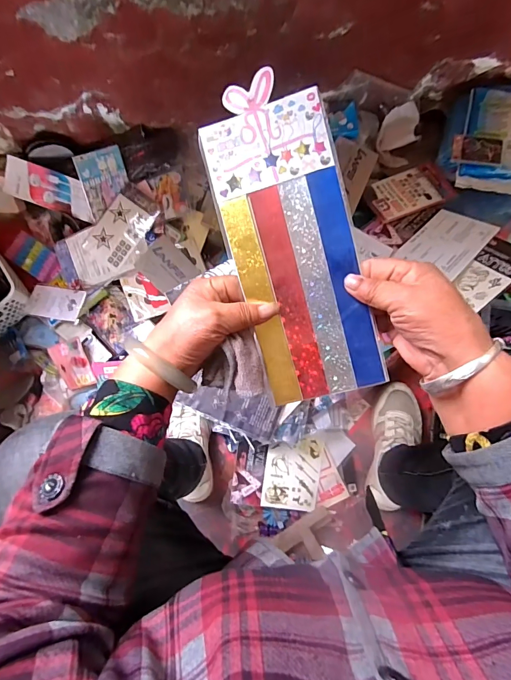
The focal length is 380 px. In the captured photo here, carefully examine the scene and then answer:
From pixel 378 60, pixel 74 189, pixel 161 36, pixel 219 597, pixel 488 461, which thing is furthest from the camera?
pixel 74 189

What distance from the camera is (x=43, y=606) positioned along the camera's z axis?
22.6cm

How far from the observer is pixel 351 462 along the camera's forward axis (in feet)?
2.478

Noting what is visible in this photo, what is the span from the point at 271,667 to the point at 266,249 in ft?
0.925

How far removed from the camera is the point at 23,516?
0.844ft

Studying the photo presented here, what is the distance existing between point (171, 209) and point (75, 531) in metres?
0.678

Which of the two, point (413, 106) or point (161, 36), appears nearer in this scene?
point (161, 36)

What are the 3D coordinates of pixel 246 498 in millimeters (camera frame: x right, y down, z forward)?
(-18, 308, 719)

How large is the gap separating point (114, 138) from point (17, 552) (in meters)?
0.824

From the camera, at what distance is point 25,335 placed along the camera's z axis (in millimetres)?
823

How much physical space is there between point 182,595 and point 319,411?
475 mm

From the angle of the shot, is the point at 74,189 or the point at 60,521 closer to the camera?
the point at 60,521

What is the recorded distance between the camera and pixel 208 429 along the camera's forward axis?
740 mm

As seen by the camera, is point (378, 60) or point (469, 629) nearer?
point (469, 629)

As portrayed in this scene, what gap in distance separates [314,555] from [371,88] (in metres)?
0.903

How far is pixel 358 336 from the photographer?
33.0cm

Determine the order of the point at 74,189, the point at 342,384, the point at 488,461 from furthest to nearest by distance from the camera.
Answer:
the point at 74,189 > the point at 342,384 > the point at 488,461

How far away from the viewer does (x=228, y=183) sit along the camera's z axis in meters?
0.327

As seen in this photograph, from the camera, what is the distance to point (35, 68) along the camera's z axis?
2.124 ft

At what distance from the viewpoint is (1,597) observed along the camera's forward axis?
0.233 metres

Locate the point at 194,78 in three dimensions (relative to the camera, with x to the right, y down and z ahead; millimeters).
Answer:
(-113, -482, 703)

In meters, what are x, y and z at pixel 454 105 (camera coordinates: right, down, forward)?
(0.409, -0.483, 0.792)

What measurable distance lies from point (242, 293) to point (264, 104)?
157 mm
